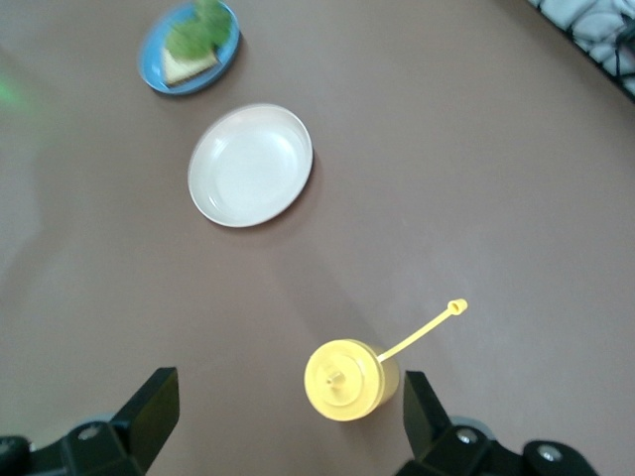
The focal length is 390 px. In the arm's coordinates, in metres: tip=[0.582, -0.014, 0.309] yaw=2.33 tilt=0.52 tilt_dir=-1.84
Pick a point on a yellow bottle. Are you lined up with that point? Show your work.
Yellow bottle: pixel (348, 380)
Where the gripper would land: (357, 373)
Gap right in the picture ≈ -0.007 m
Gap up in the picture ≈ -0.004 m
Picture right, in the arm's axes = (cos(yaw), sin(yaw)) = (cos(2.33), sin(2.33)) = (-0.688, 0.725)
Picture up, in the arm's axes = (-sin(yaw), cos(yaw)) = (-0.725, -0.688)
Move = gap right × picture right + gap up × picture up = -0.007 × (-0.688, 0.725) + (-0.004) × (-0.725, -0.688) = (0.008, -0.002) m
New position = tip + move = (0.582, -0.014) + (0.008, -0.002) = (0.590, -0.016) m
Length of the move = √(0.008² + (-0.002)²) = 0.008 m
Lined up (within 0.02 m)? 0.008 < 0.02, so yes
